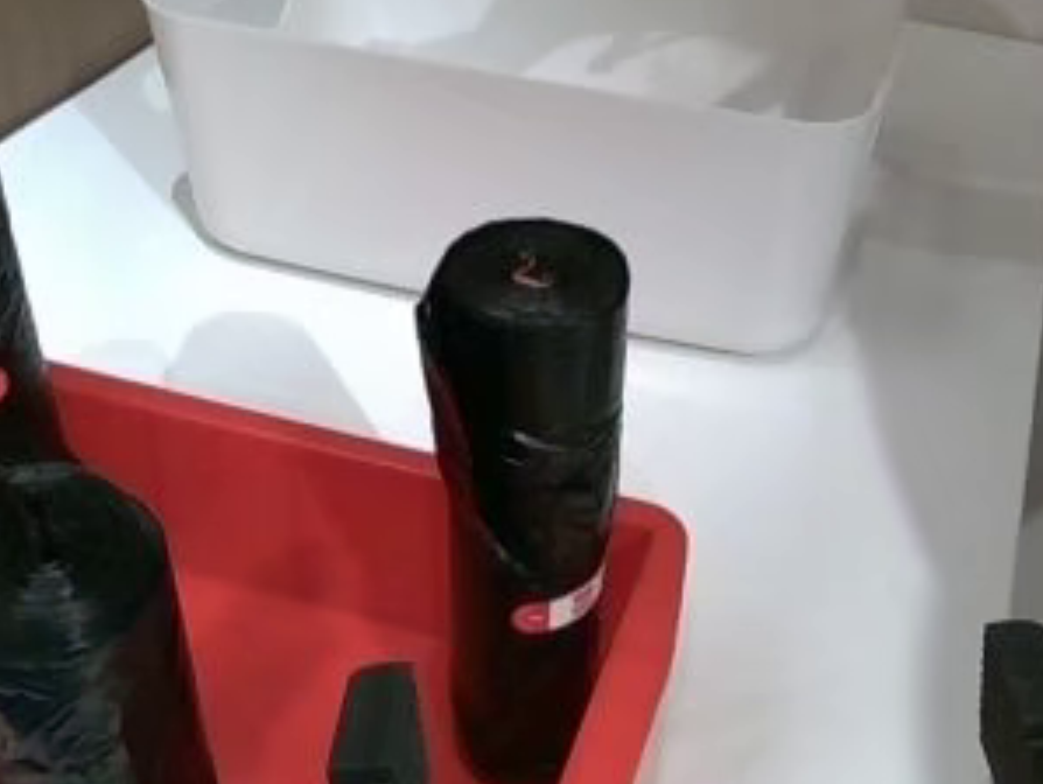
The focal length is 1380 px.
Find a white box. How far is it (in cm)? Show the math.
Location: (404, 61)
Endpoints: (152, 26), (867, 160)
Apparent span = sqrt((867 - 152)^2 + (160 - 26)^2) = 727 px
Physical span: about 28.0 cm
Depth = focal length * physical span / apparent span = 1380 * 28.0 / 727 = 53.1 cm
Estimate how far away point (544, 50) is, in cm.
70.6
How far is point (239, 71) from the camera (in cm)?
53.3
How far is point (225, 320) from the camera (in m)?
0.569
